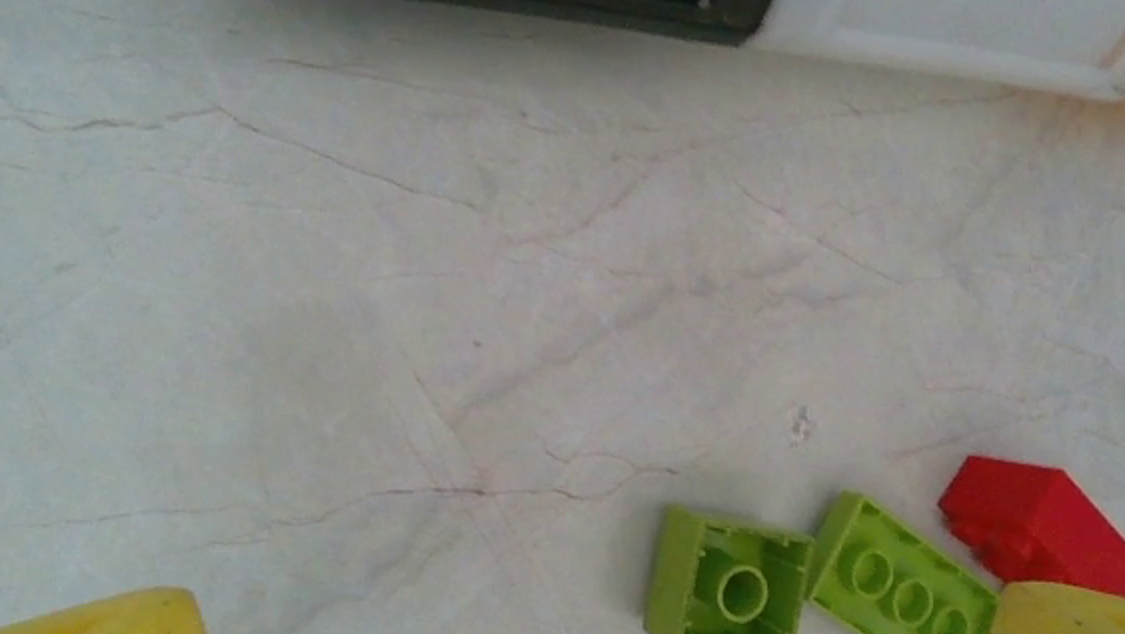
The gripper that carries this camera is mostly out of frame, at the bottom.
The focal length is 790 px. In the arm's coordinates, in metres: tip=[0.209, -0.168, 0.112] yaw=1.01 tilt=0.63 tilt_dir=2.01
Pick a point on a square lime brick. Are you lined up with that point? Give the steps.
Square lime brick: at (732, 589)
Spot straight below the gripper: (443, 507)
Gap right in the image ≈ 0.067 m
Gap up in the image ≈ -0.022 m
Image right, in the arm's axes = (cos(yaw), sin(yaw)) = (cos(1.01), sin(1.01)) = (0.532, 0.847)
Image up, in the arm's axes = (-sin(yaw), cos(yaw)) = (-0.847, 0.532)
Move = gap right × image right + gap up × image up = 0.067 × (0.532, 0.847) + (-0.022) × (-0.847, 0.532) = (0.054, 0.045) m
New position = tip + move = (0.209, -0.168) + (0.054, 0.045) = (0.263, -0.123) m
Distance to move = √(0.054² + 0.045²) = 0.070 m
Lined up (within 0.02 m)? 0.070 ≥ 0.02, so no
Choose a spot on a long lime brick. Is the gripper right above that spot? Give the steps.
Long lime brick: at (902, 593)
Spot straight below the gripper: (443, 507)
Gap right in the image ≈ 0.124 m
Gap up in the image ≈ -0.030 m
Image right, in the arm's axes = (cos(yaw), sin(yaw)) = (cos(1.01), sin(1.01)) = (0.532, 0.847)
Image up, in the arm's axes = (-sin(yaw), cos(yaw)) = (-0.847, 0.532)
Move = gap right × image right + gap up × image up = 0.124 × (0.532, 0.847) + (-0.030) × (-0.847, 0.532) = (0.091, 0.089) m
New position = tip + move = (0.209, -0.168) + (0.091, 0.089) = (0.300, -0.079) m
Distance to move = √(0.091² + 0.089²) = 0.127 m
Lined up (within 0.02 m)? 0.127 ≥ 0.02, so no
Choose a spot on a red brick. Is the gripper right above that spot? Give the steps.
Red brick: at (1042, 525)
Spot straight below the gripper: (443, 507)
Gap right in the image ≈ 0.149 m
Gap up in the image ≈ -0.010 m
Image right, in the arm's axes = (cos(yaw), sin(yaw)) = (cos(1.01), sin(1.01)) = (0.532, 0.847)
Image up, in the arm's axes = (-sin(yaw), cos(yaw)) = (-0.847, 0.532)
Move = gap right × image right + gap up × image up = 0.149 × (0.532, 0.847) + (-0.010) × (-0.847, 0.532) = (0.088, 0.121) m
New position = tip + move = (0.209, -0.168) + (0.088, 0.121) = (0.297, -0.047) m
Distance to move = √(0.088² + 0.121²) = 0.150 m
Lined up (within 0.02 m)? 0.150 ≥ 0.02, so no
